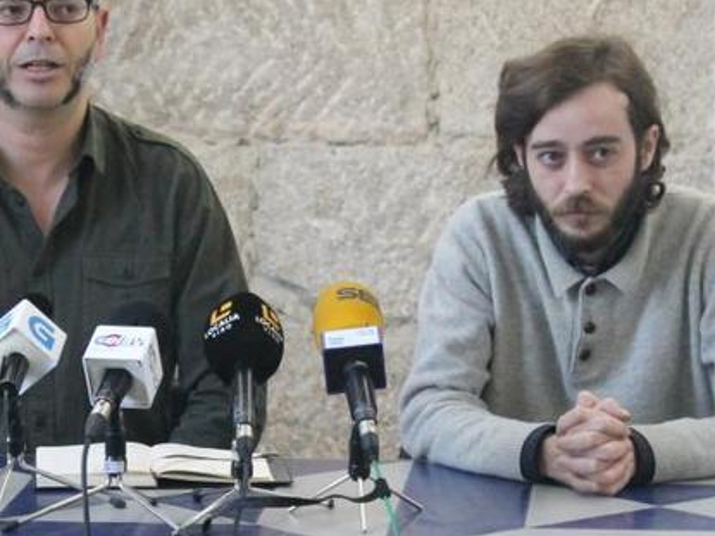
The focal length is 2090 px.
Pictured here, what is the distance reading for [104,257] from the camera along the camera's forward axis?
3363 millimetres

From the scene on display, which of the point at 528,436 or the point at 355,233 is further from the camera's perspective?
the point at 355,233

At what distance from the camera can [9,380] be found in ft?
7.82

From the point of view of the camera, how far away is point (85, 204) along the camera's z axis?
11.1 feet

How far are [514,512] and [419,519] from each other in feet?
0.42

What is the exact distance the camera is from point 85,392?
10.9 feet

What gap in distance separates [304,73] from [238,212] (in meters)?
0.37

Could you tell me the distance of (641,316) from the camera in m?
3.01

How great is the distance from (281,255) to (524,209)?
78.8 inches

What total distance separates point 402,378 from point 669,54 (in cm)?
99

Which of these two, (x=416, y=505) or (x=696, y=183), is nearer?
(x=416, y=505)

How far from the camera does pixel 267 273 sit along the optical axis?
16.5 ft

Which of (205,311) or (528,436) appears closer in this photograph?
(528,436)

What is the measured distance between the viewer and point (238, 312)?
242 centimetres

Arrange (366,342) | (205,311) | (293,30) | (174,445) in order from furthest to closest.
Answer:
(293,30)
(205,311)
(174,445)
(366,342)

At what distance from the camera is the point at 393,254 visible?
5.04 metres

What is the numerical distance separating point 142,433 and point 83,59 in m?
0.61

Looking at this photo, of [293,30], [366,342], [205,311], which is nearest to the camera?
[366,342]

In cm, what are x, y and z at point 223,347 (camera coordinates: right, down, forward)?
(-15, 9, 241)

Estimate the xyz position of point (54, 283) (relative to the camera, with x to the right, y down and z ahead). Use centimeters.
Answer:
(-49, 2, 334)

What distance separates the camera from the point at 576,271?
9.88 ft

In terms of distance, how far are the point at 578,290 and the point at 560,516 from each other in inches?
22.6

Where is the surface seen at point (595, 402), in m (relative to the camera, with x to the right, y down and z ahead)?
(0.30, 0.17, 2.69)
